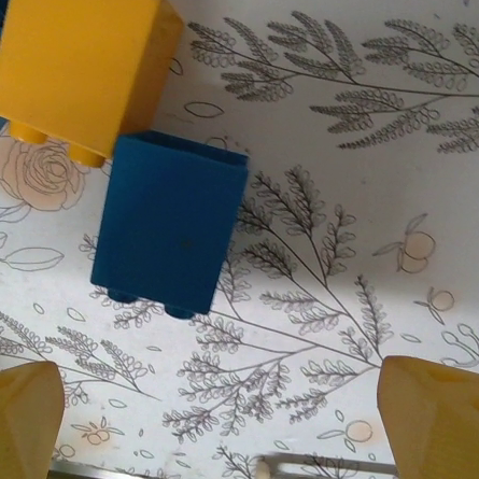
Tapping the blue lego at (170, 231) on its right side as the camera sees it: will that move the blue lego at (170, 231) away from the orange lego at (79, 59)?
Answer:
No
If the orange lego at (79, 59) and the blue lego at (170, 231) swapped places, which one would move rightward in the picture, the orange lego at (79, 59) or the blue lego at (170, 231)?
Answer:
The orange lego
